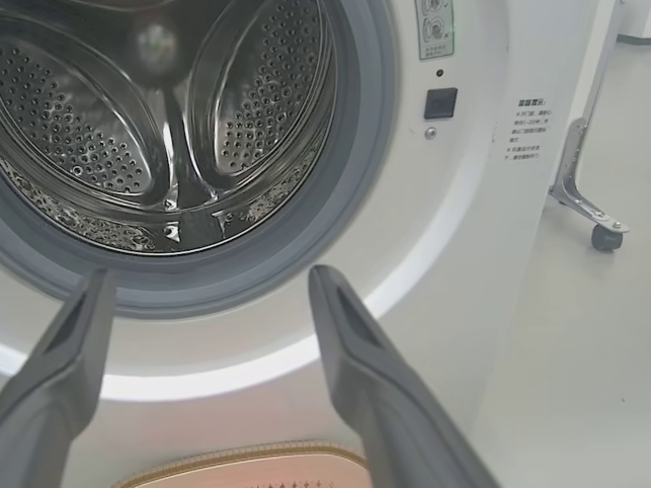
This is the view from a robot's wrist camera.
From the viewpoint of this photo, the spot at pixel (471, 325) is 44.5 centimeters away.
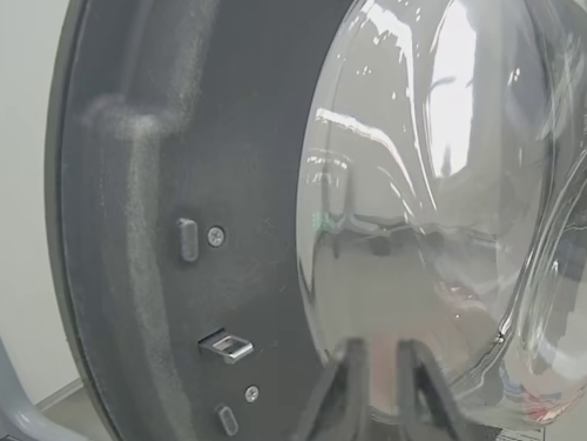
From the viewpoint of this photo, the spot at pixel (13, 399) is 87.3 centimeters away.
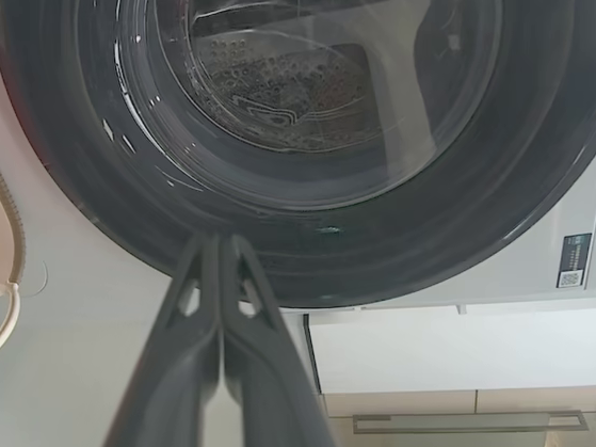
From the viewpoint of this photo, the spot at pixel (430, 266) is 40.3 centimeters away.
